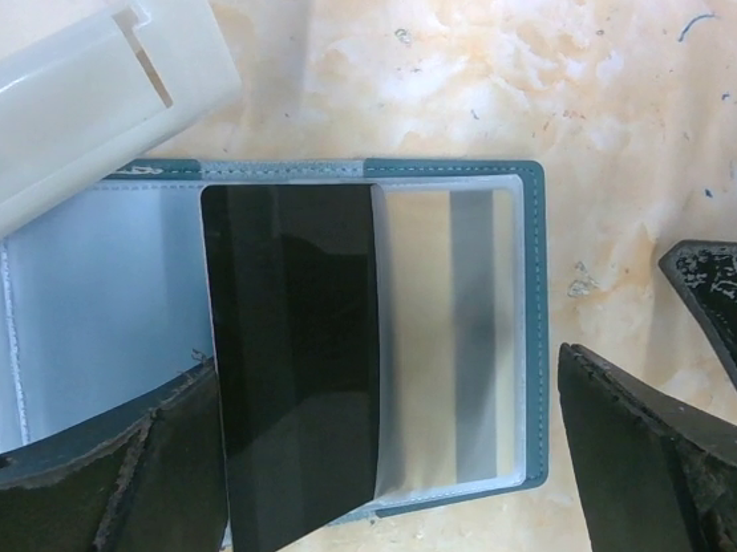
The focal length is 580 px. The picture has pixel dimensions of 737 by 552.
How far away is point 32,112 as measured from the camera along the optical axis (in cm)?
10.7

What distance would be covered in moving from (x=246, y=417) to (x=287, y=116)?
80 mm

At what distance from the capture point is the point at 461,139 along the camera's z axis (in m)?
0.172

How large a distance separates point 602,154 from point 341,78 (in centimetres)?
8.9

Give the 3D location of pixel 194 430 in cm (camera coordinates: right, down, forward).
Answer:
(-3.3, 3.0, 11.1)

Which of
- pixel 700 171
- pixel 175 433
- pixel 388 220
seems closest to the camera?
pixel 175 433

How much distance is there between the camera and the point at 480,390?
0.583 feet

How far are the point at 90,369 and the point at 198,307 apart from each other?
0.030 meters

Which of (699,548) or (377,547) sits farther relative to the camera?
(377,547)

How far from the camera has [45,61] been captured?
103mm

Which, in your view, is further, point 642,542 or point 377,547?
point 377,547

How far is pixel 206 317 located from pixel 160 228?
26mm

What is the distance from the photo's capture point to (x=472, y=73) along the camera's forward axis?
17.1 centimetres

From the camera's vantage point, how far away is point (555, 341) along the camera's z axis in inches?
7.25

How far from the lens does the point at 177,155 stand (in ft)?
0.496

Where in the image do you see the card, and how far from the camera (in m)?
[288, 350], 0.140 m

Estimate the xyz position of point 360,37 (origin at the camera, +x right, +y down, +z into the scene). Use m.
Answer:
(-0.002, -0.067, 0.162)

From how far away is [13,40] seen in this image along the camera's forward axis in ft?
0.459

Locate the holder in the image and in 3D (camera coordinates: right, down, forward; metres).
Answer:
(534, 297), at (0.053, 0.007, 0.181)
